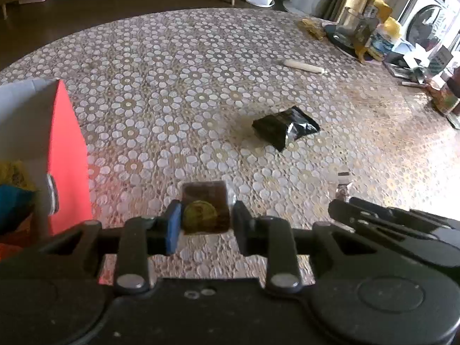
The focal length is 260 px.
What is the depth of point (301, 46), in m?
0.478
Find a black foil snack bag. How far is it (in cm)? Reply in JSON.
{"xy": [285, 127], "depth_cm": 30.3}
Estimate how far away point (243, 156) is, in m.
0.308
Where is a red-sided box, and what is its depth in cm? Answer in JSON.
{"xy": [69, 158], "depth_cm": 19.4}
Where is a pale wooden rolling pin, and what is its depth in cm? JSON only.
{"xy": [304, 67], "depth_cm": 42.2}
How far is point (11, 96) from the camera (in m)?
0.187
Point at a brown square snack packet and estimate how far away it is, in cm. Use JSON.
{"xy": [205, 204], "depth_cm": 13.0}
